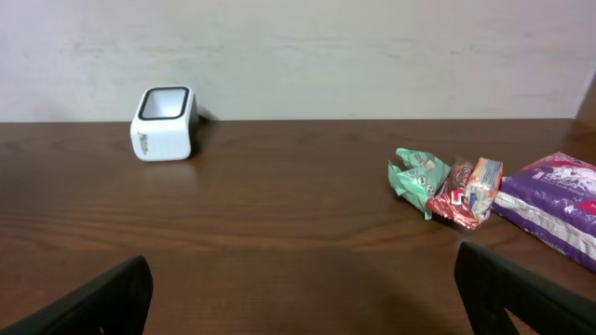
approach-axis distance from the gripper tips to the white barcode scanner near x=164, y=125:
36.0 centimeters
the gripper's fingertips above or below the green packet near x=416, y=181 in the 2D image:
below
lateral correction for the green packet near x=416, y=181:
right
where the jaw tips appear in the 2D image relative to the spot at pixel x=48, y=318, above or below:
above
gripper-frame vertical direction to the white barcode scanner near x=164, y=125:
down
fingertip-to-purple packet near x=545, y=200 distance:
33.3 centimeters
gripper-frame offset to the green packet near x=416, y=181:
right 14.2 centimeters, down 9.4 centimeters and forward 24.6 centimeters
